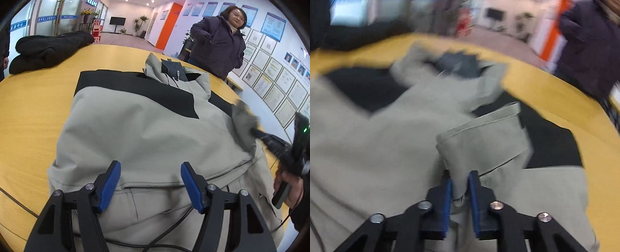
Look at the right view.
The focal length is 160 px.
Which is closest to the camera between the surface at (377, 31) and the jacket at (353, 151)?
The jacket at (353, 151)
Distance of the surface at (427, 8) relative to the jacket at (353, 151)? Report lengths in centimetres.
Approximately 398.8 cm
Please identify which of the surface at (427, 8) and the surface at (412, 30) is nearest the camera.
The surface at (412, 30)
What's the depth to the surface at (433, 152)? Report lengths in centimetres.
Approximately 15.6 cm
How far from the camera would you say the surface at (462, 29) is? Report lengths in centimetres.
Approximately 396.4 cm
